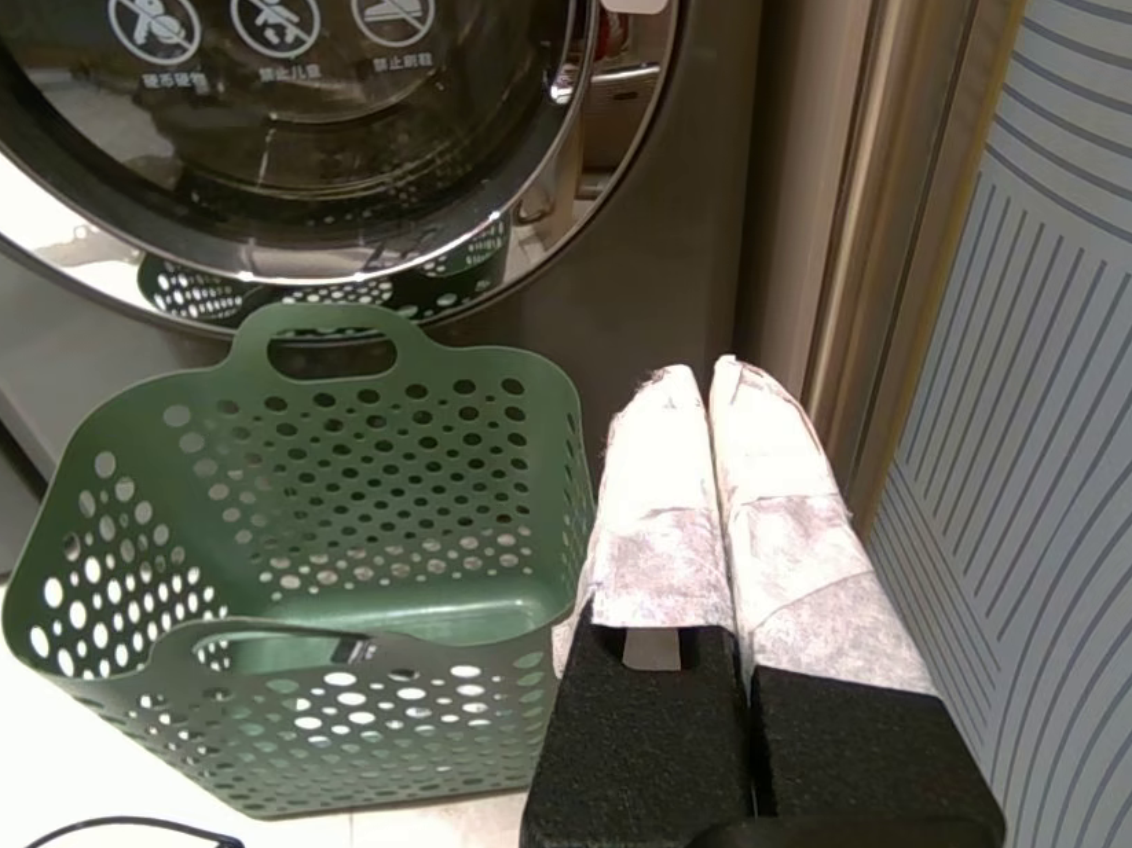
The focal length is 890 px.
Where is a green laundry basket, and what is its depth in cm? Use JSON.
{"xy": [289, 597], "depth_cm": 86.6}
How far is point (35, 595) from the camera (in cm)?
57.5
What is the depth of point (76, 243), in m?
0.634
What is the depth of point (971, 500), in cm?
39.0
